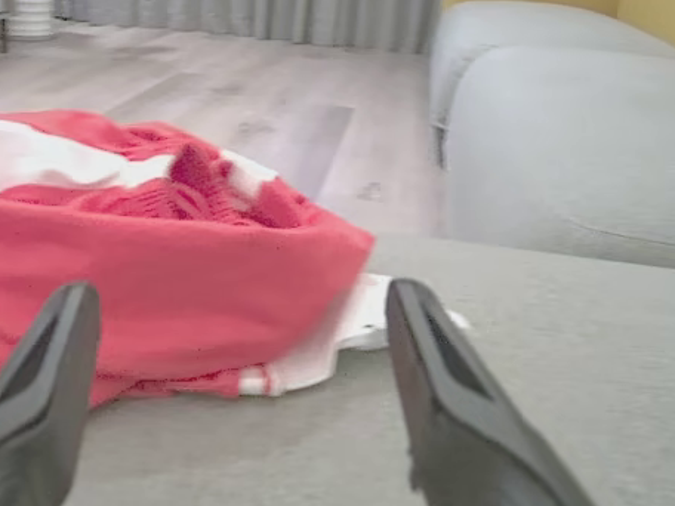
i need the depth for the spot at (326, 341)
[1] 0.49 m
[2] 0.78 m
[3] 0.31 m
[4] 0.20 m
Answer: 3
is the camera less than 6.3 m away from the spot at (628, 8)
[1] Yes
[2] No
Answer: 1
distance camera the spot at (83, 11)
[1] 3.77 m
[2] 1.85 m
Answer: 1
Say the depth of the spot at (129, 426).
[1] 0.27 m
[2] 0.16 m
[3] 0.05 m
[4] 0.09 m
Answer: 1
What's the depth of the spot at (569, 76) in this frame?
[1] 0.57 m
[2] 1.21 m
Answer: 2
